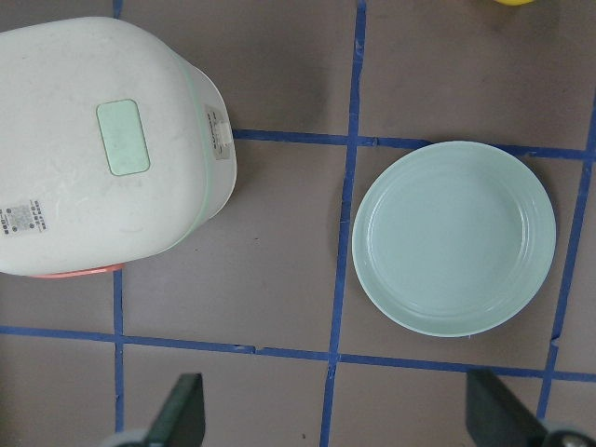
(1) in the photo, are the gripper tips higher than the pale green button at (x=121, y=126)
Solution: no
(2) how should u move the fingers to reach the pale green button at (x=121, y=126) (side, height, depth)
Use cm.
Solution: left: 12.4, then up: 10.9, then forward: 12.0
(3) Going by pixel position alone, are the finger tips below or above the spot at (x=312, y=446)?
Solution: above
